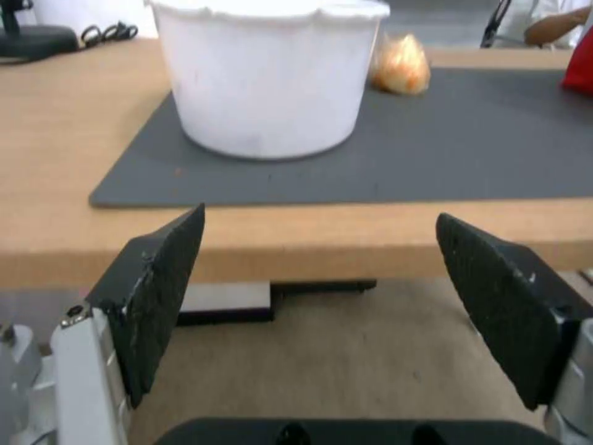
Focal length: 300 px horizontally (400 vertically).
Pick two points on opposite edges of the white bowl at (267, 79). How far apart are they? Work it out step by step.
Real size ≈ 17.9 cm
Edge pixels: (170, 79), (365, 79)
Size in the image = 365 - 170 = 195 px
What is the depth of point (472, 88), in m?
0.475
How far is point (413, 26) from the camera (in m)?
2.825
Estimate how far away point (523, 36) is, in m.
1.815
